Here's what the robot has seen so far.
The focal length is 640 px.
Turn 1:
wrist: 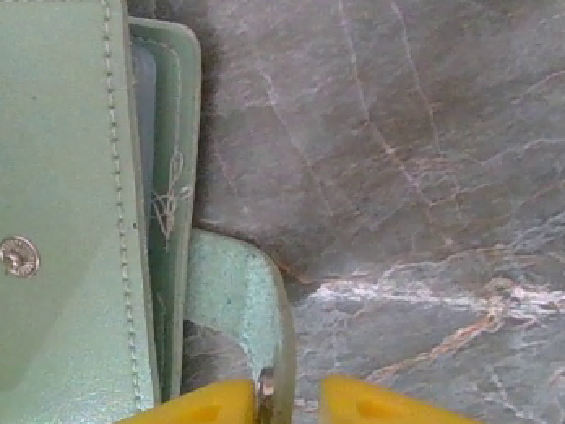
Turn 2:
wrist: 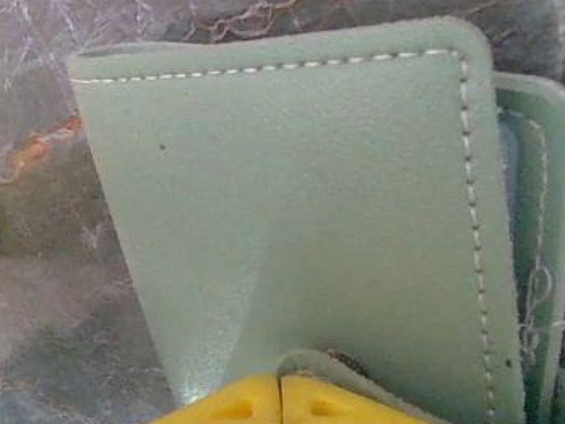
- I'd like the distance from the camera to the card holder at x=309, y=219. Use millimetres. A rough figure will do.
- 87 millimeters.
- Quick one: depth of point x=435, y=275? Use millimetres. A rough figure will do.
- 81 millimeters.
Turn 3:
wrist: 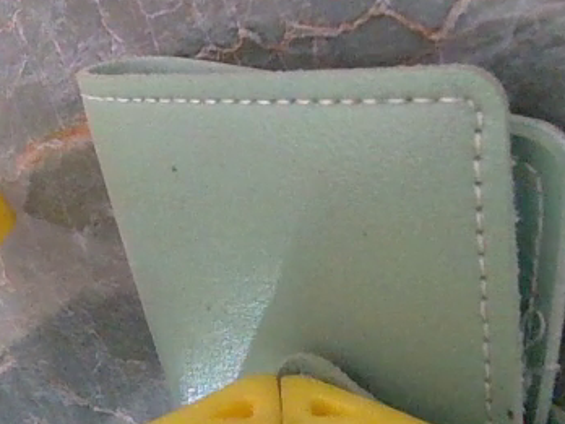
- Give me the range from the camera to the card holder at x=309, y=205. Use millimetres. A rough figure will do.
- 83 millimeters.
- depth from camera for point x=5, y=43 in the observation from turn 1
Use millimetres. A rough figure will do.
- 108 millimeters.
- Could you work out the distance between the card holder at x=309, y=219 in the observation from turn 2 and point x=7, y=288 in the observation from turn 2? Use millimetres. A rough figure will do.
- 139 millimeters.
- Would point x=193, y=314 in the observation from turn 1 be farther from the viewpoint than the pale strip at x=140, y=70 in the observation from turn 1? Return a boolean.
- True
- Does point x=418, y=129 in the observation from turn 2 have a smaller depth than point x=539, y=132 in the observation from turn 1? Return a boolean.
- True
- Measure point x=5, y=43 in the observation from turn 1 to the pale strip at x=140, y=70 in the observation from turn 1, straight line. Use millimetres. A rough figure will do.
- 23 millimeters.
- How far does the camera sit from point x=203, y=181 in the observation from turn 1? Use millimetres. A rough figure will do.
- 130 millimeters.
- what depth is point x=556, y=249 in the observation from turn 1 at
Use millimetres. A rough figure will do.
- 116 millimeters.
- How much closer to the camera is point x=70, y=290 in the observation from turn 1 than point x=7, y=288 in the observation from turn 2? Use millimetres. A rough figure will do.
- 68 millimeters.
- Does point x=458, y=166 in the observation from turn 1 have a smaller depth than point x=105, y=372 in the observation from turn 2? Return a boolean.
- True
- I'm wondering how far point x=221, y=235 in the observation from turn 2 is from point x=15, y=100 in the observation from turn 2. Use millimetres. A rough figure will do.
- 78 millimeters.
